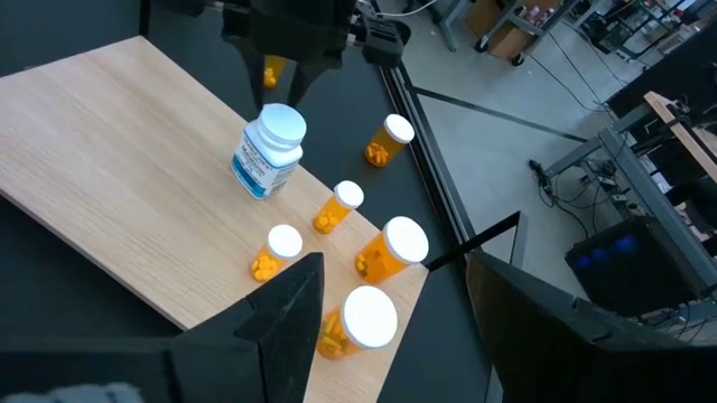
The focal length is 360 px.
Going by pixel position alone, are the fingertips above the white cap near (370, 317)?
Yes.
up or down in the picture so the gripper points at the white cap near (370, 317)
down
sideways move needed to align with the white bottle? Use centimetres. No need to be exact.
9 to the left
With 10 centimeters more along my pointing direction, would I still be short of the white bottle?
Yes.
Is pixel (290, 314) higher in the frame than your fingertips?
No.
